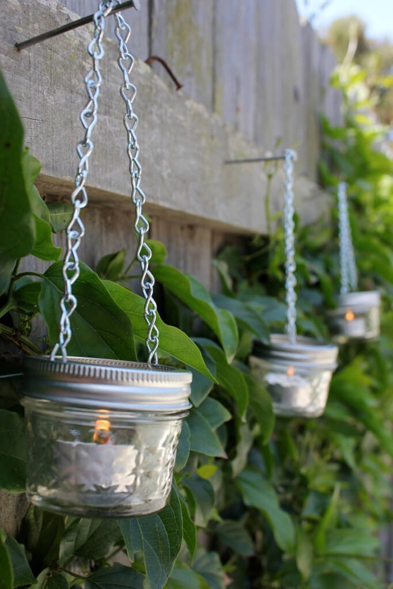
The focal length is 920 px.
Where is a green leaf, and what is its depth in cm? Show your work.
Position in the image: (165, 331)
Edge pixels: (103, 282), (214, 378)
Size in the image = sqrt((214 - 103)^2 + (378 - 282)^2) = 147 px
Physical size: about 7.6 cm
Distance from the camera = focal length * physical size / size in the image = 920 * 7.6 / 147 = 47.6 cm
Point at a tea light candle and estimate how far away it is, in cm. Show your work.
Position in the image: (96, 464)
Edge pixels: (53, 459), (136, 470)
Size in the image = sqrt((136 - 53)^2 + (470 - 459)^2) = 84 px
Physical size: about 3.6 cm
Distance from the camera = focal length * physical size / size in the image = 920 * 3.6 / 84 = 39.4 cm
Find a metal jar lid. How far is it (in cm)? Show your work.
Position in the image: (108, 384)
Edge pixels: (24, 376), (189, 391)
Size in the image = sqrt((189 - 24)^2 + (391 - 376)^2) = 166 px
Physical size: about 7.1 cm
Distance from the camera = focal length * physical size / size in the image = 920 * 7.1 / 166 = 39.3 cm
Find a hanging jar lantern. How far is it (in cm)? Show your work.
Position in the image: (97, 395)
Edge pixels: (100, 516), (114, 0)
Size in the image = sqrt((114 - 100)^2 + (516 - 0)^2) = 516 px
Physical size: about 22.5 cm
Distance from the camera = focal length * physical size / size in the image = 920 * 22.5 / 516 = 40.1 cm
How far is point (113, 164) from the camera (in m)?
0.569
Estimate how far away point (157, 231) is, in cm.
69.9
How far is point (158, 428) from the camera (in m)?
0.412
